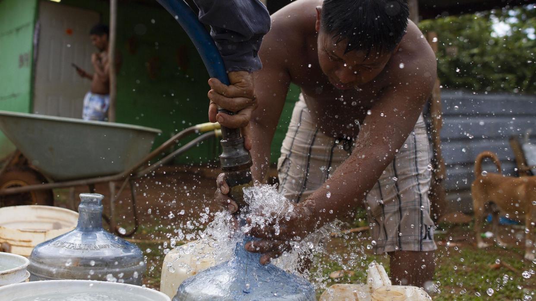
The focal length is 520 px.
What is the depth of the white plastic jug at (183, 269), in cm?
192.5
